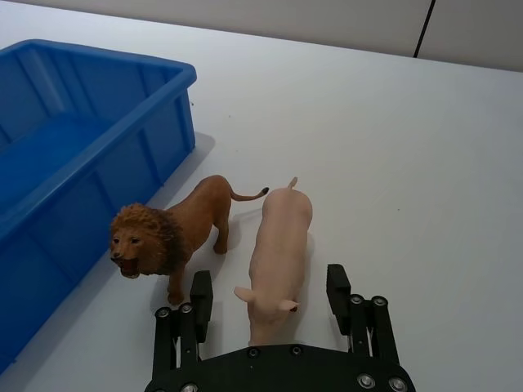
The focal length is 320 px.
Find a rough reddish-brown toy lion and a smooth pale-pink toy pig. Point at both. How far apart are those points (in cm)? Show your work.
Rough reddish-brown toy lion: pixel (183, 229), depth ≈ 16.1 cm
Smooth pale-pink toy pig: pixel (279, 245), depth ≈ 17.0 cm
Offset in the image plane ≈ 4.9 cm
Depth offset = 17.0 - 16.1 = 0.9 cm
Straight-line distance = √(offset in the image plane² + depth offset²) = √(4.9² + 0.9²) = 5.0 cm
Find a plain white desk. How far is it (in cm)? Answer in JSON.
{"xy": [392, 148], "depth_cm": 29.4}
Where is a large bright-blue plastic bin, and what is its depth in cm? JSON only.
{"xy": [106, 60], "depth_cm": 26.9}
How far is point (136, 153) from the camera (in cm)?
21.6
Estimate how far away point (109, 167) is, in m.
0.20
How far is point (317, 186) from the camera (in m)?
0.26
